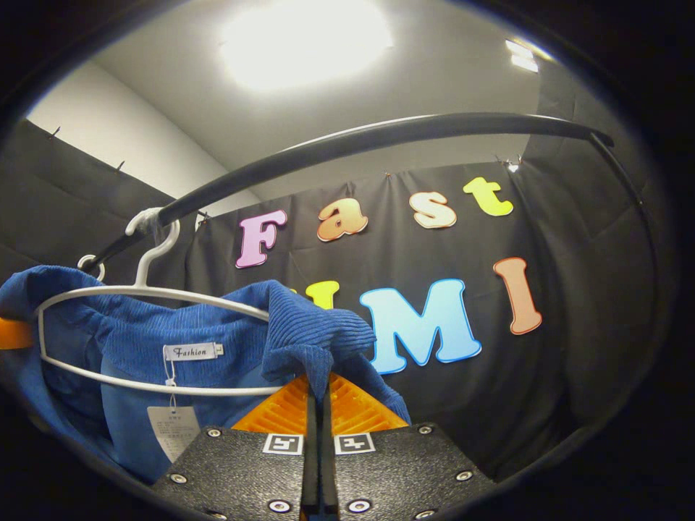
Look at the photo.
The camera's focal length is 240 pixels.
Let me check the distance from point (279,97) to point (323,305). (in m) Around 2.056 m, point to point.
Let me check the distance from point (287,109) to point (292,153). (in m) Around 2.264 m, point to point.
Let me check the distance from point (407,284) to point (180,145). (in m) Around 2.466 m, point to point.
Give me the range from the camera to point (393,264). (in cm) Roughly 79.0 cm from the viewpoint.
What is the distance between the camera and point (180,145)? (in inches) Approximately 63.2 in.
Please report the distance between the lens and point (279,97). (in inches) Somewhere near 60.4 in.
